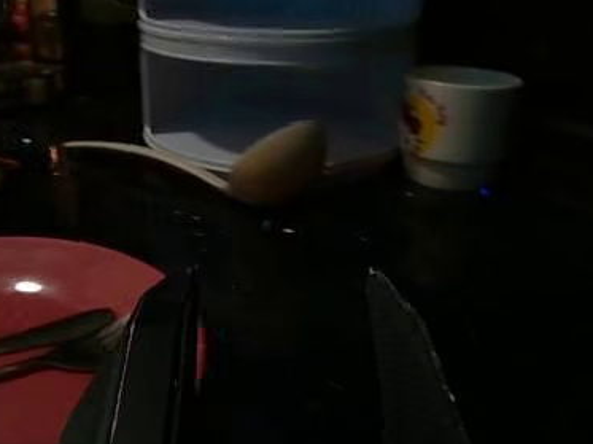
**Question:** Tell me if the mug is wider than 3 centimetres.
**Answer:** yes

